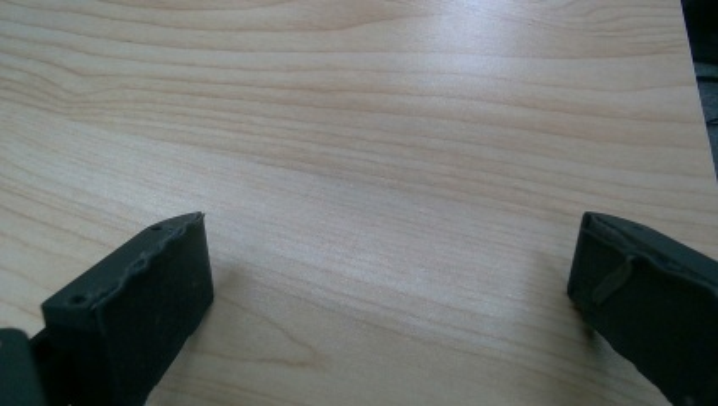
depth at the spot at <512, 364>:
88 millimetres.
less depth (the spot at <519, 288> vs the spot at <430, 21>):
The spot at <519, 288>.
sensor-to-spot at <701, 193> distance:
109 millimetres.
